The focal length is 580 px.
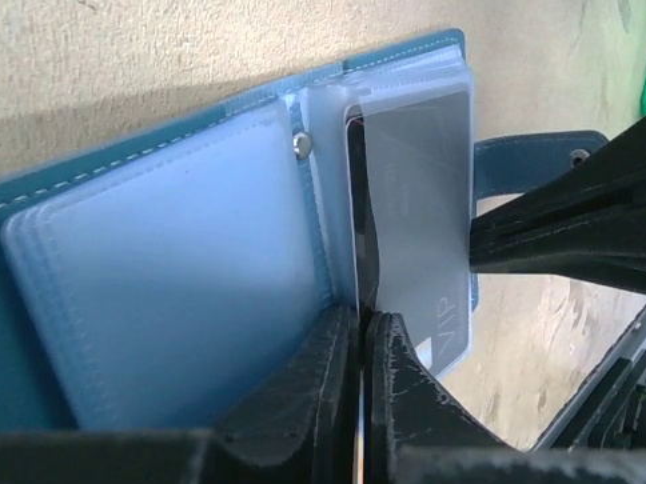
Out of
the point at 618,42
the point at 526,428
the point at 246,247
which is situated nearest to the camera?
the point at 246,247

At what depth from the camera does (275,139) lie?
0.399 ft

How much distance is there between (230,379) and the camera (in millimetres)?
121

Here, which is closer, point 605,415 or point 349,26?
point 349,26

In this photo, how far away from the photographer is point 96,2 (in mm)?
97

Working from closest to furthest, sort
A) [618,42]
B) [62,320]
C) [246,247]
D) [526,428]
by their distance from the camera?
[62,320]
[246,247]
[526,428]
[618,42]

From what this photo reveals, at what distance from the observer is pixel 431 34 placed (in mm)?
171

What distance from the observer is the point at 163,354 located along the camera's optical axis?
0.109 m

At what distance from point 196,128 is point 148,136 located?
1.0cm

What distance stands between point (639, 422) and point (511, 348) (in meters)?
0.274

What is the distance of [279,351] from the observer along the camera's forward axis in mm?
131

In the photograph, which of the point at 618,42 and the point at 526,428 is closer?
the point at 526,428

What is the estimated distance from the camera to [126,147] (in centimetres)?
10.4

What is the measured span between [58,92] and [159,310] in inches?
1.55

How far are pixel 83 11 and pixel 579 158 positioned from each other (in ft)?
0.463

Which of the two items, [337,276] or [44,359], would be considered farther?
[337,276]

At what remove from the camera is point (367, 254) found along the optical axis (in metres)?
0.141

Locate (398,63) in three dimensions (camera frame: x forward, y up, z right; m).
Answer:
(0.157, 0.050, 0.021)

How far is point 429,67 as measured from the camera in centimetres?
15.9

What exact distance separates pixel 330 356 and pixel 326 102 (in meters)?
0.056

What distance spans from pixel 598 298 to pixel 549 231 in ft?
0.851

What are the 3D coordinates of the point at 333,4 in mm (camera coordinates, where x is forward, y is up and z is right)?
(138, 58, 3)

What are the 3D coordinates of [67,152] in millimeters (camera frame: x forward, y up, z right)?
(98, 15, -41)
